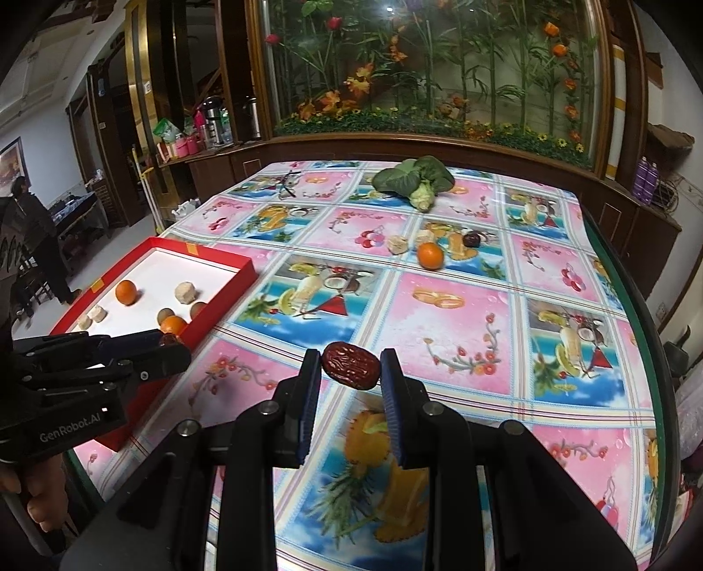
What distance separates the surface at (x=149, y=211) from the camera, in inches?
111.0 inches.
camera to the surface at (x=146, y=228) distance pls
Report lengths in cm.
239.7 centimeters.
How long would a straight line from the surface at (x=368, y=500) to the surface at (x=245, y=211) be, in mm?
468 millimeters.
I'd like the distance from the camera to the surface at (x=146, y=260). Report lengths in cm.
34.6 centimeters.
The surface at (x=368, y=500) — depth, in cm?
12.5 centimeters.
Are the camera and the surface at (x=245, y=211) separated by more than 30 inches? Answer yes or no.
No.
